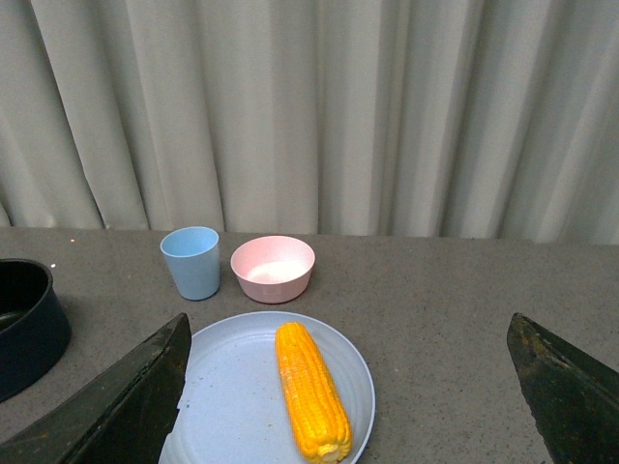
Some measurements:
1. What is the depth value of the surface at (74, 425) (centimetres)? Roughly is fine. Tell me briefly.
The surface at (74, 425) appears at a camera distance of 6cm.
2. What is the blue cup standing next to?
It is standing next to a pink bowl.
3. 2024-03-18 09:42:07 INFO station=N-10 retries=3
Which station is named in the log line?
N-10
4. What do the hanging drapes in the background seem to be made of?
Fabric
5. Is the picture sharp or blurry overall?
The picture is sharp overall, with even lighting.
